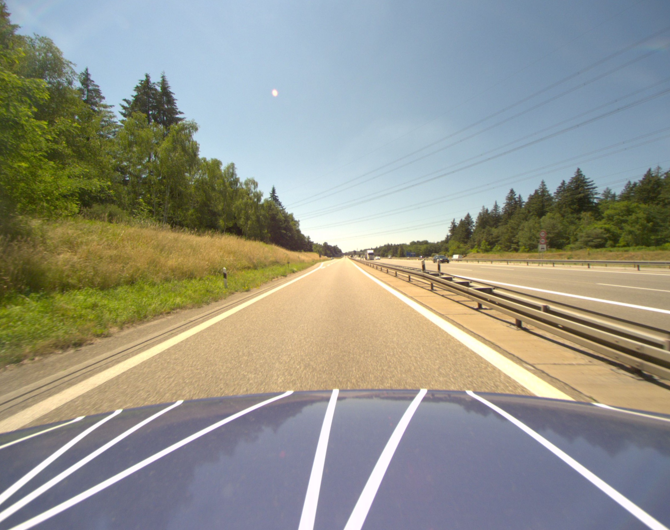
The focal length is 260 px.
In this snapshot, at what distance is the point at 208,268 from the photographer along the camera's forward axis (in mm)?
13300

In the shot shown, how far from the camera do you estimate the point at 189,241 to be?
49.8 ft

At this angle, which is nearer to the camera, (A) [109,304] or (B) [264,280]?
(A) [109,304]

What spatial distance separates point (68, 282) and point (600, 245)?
103805 millimetres

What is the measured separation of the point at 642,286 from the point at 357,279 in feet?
45.9

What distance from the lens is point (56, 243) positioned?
754 centimetres

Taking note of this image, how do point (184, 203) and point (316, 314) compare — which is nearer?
point (316, 314)

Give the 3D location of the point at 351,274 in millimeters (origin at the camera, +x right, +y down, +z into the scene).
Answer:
(1473, 841, 23081)

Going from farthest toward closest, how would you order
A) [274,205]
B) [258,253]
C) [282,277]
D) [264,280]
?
[274,205], [258,253], [282,277], [264,280]

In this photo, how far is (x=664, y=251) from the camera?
46887 millimetres

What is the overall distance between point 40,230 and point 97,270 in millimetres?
2497

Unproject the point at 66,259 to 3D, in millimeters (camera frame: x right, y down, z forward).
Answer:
(-7208, -164, 6989)

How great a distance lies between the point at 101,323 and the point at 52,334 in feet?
3.14

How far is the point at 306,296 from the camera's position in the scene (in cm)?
1109

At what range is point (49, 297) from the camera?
19.8ft

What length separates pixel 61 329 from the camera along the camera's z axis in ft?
16.9

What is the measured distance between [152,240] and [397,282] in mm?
12881

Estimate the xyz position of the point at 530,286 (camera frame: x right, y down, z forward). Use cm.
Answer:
(943, 105, 1255)

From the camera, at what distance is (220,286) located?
38.8 ft

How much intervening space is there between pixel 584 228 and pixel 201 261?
106628mm

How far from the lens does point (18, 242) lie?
6683 mm

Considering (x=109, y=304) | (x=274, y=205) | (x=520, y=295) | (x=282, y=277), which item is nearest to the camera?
(x=109, y=304)

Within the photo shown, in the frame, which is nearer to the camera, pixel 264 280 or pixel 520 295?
pixel 520 295
